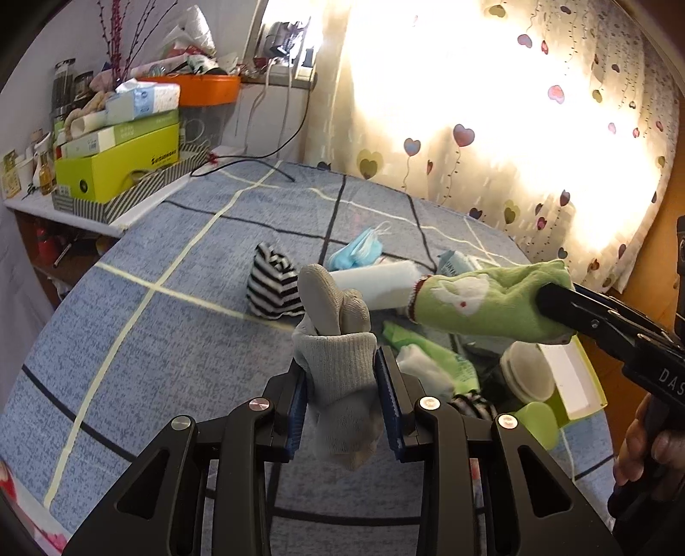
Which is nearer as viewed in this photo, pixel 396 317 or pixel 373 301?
pixel 373 301

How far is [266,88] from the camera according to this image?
1.787 feet

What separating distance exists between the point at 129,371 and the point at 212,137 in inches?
26.19

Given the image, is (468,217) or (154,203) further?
(468,217)

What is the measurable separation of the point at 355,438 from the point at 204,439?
6.1 centimetres

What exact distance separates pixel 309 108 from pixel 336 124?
0.077 m

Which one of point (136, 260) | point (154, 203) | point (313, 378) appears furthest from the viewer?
point (154, 203)

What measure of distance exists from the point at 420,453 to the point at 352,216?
0.411 meters

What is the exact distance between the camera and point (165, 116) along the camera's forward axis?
36.2 centimetres

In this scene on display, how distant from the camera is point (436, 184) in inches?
26.71

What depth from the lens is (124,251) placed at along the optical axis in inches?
9.46

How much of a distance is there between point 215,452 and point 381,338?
207mm

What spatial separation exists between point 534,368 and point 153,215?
507 millimetres

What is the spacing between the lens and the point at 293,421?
7.4 cm

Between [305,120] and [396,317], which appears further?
[305,120]

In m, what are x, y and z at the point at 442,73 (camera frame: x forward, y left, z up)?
(0.463, -0.257, 0.540)

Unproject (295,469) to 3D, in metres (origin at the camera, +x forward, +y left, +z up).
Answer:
(0.147, 0.031, -0.125)

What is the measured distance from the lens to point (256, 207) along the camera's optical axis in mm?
380

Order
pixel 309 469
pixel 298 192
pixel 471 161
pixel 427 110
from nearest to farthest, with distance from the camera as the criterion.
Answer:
1. pixel 309 469
2. pixel 298 192
3. pixel 427 110
4. pixel 471 161

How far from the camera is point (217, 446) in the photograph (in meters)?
0.062

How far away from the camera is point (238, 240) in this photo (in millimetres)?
311

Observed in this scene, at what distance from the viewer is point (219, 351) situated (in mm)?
200

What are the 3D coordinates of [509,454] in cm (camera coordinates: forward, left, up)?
(5.0, -4.6, -4.5)
